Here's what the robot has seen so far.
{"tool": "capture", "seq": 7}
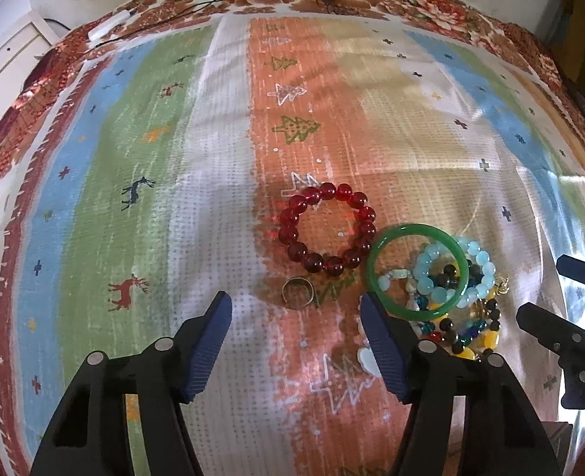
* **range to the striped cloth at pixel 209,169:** 0.193 metres
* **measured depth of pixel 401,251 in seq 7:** 0.170 metres
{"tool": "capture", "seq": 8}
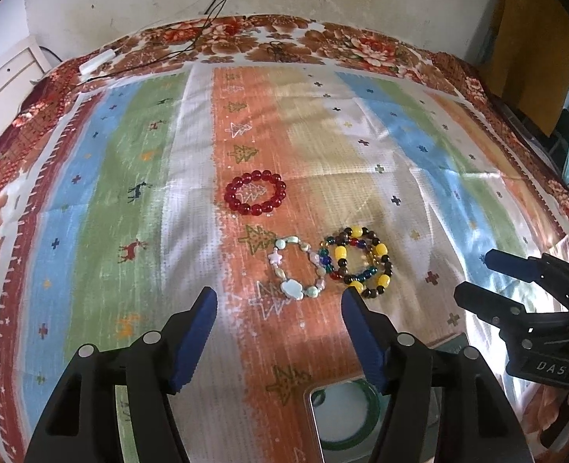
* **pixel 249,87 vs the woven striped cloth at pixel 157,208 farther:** pixel 249,87
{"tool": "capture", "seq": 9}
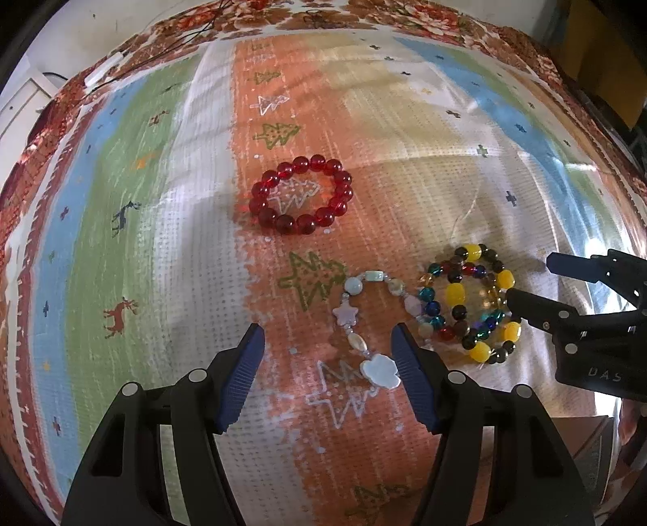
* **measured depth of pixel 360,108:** 0.211 metres
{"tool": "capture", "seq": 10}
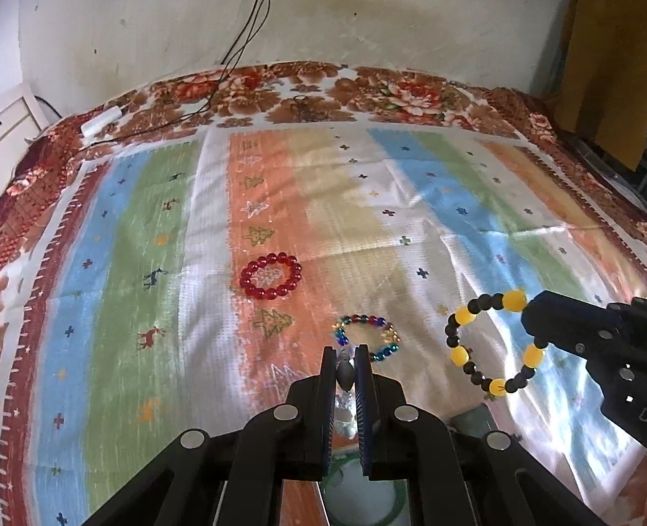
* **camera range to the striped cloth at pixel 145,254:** 0.357 metres
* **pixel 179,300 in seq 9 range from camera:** 0.133 metres
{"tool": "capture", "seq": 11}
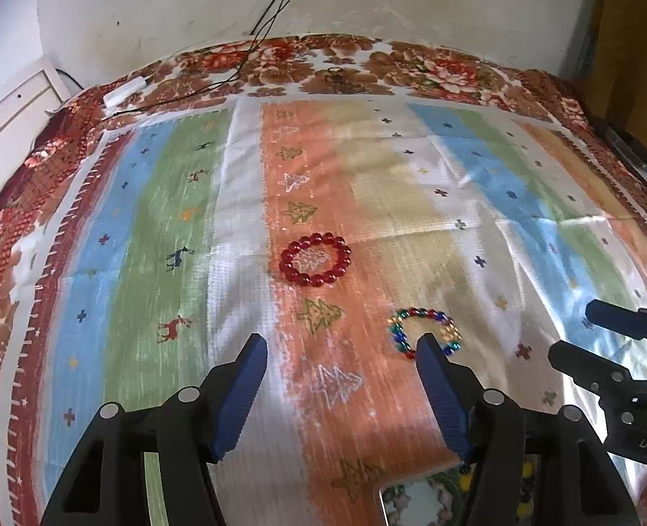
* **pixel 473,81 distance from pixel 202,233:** 0.867 metres
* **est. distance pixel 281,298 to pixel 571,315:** 0.343 metres
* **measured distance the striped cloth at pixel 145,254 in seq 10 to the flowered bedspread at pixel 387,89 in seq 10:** 0.813 metres
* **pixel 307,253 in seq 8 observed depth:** 0.251 metres
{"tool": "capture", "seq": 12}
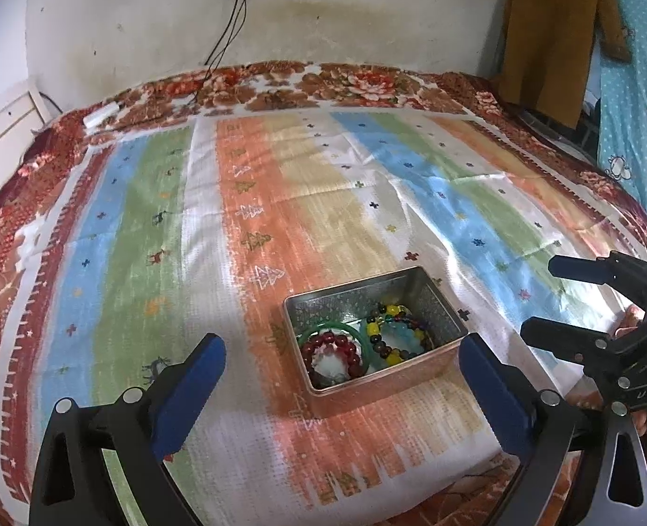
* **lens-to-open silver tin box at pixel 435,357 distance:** 0.209 metres
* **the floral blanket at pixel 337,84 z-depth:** 0.873 metres
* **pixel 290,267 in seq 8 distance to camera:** 0.240 metres
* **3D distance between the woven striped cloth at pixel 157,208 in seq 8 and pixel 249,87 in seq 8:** 0.325 metres
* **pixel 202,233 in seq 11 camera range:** 0.317 metres
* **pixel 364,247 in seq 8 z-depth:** 0.262 metres
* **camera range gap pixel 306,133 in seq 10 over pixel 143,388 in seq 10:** 0.382 metres
